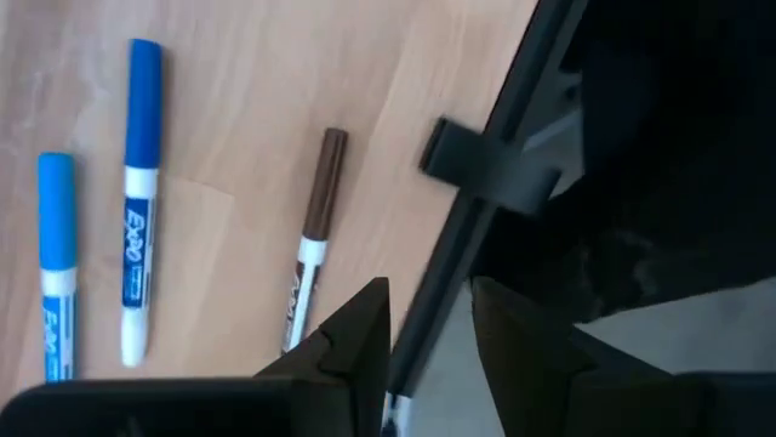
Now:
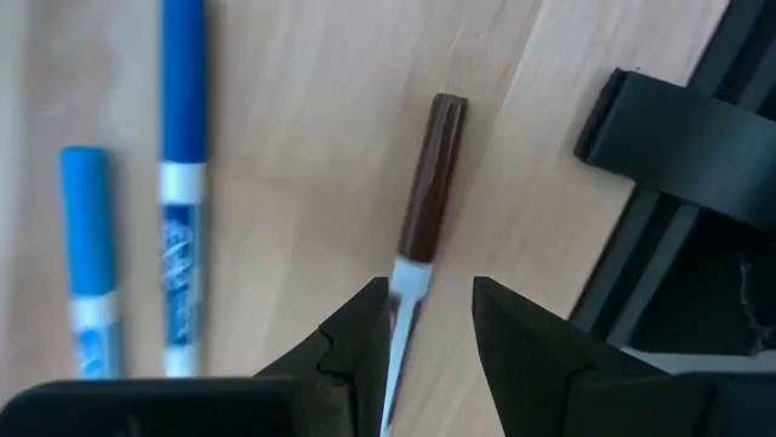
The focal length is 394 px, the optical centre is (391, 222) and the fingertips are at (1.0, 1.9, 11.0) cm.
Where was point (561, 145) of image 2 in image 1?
[411, 160]
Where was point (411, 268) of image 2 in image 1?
[312, 245]
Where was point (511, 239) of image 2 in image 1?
[381, 223]
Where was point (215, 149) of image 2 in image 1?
[166, 159]
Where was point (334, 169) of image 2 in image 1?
[255, 175]
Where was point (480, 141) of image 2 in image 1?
[358, 157]
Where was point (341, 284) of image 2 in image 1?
[261, 257]
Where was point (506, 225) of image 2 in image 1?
[377, 213]
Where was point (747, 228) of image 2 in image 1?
[530, 221]
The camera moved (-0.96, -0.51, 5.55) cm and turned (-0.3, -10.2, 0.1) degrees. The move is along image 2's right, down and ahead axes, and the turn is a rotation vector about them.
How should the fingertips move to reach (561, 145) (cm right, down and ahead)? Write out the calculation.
Match in image 1: (411, 160)
Lens distortion: small
Corrected for the turn = (411, 160) rotated by (0.3, 10.2, -0.1) degrees = (483, 156)
Parallax in x = 483 - 561 = -78 px
Pixels from centre = 483 - 391 = 92 px
Depth = (focal length * move right - pixels from centre * move ahead) / parallax = (394 * (-0.96) - 92 * 5.55) / (-78) = (-378.24 - 510.6) / (-78) = -888.84 / (-78) = 11.4 cm
Right of the camera = (x - centre x) * depth / focal length = (561 - 391) * 11.4 / 394 = 4.9 cm
Down from the camera = (y - centre y) * depth / focal length = (145 - 222) * 11.4 / 394 = -2.2 cm
From the fingertips = (right, down, depth) - fingertips = (4.9, -2.2, 11.4) - (1.0, 1.9, 11.0) = (3.9, -4.1, 0.4) cm
Is that point where the fingertips would close? no
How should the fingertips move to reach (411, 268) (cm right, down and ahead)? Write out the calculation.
Match in image 1: (312, 245)
Lens distortion: small
Corrected for the turn = (312, 245) rotated by (0.3, 10.2, -0.1) degrees = (383, 243)
Parallax in x = 383 - 411 = -28 px
Pixels from centre = 383 - 391 = -8 px
Depth = (focal length * move right - pixels from centre * move ahead) / parallax = (394 * (-0.96) - (-8) * 5.55) / (-28) = (-378.24 - (-44.4)) / (-28) = -333.84 / (-28) = 11.9 cm
Right of the camera = (x - centre x) * depth / focal length = (411 - 391) * 11.9 / 394 = 0.6 cm
Down from the camera = (y - centre y) * depth / focal length = (268 - 222) * 11.9 / 394 = 1.4 cm
From the fingertips = (right, down, depth) - fingertips = (0.6, 1.4, 11.9) - (1.0, 1.9, 11.0) = (-0.4, -0.5, 0.9) cm
Is that point where the fingertips would close? maybe
